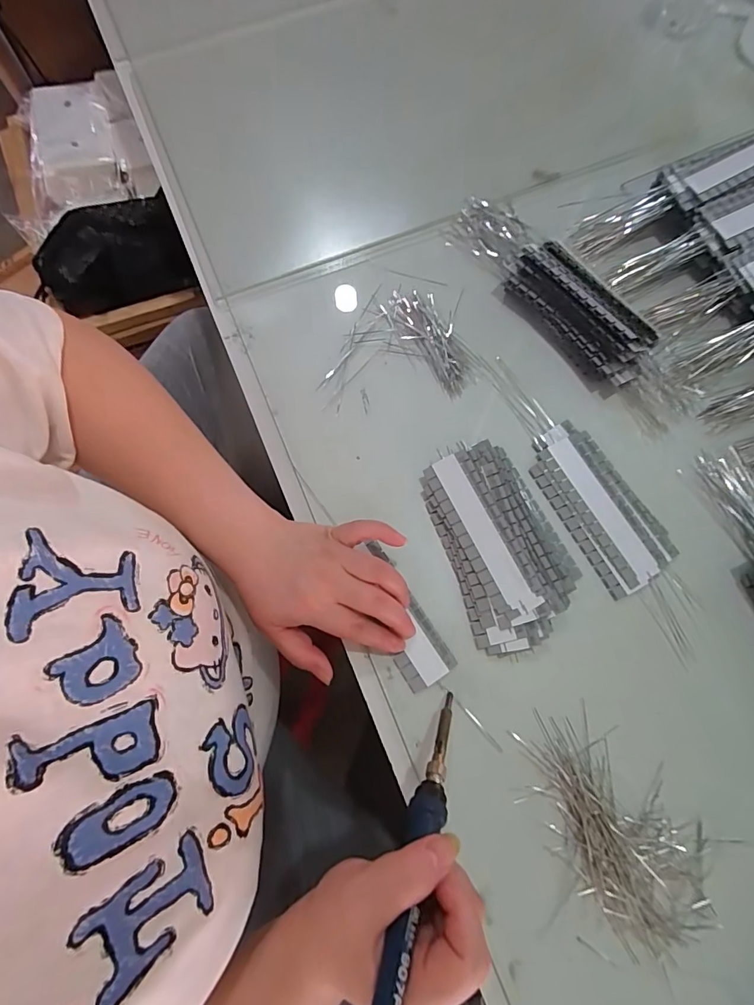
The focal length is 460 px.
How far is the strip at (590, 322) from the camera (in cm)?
41.3
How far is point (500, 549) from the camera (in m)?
0.357
